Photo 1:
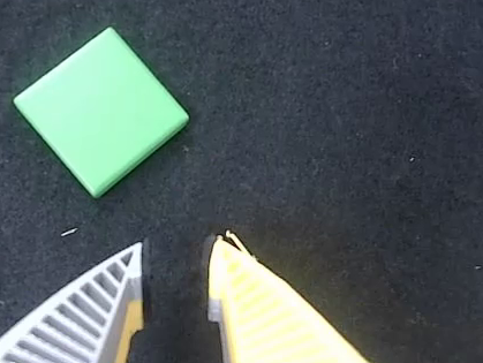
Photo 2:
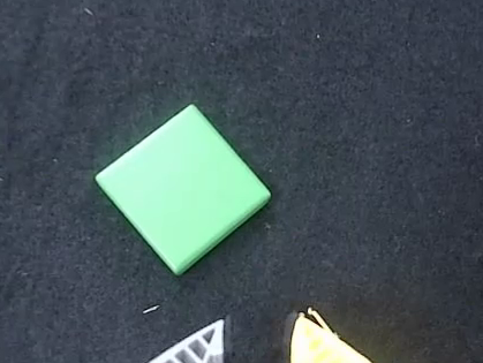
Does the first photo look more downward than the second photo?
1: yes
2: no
1: yes
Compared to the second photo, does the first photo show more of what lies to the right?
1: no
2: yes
2: yes
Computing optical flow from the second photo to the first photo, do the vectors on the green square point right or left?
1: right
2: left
2: left
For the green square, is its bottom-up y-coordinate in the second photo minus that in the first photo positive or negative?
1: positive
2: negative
2: negative
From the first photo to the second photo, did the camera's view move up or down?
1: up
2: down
1: up
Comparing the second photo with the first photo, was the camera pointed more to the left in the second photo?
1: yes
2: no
1: yes
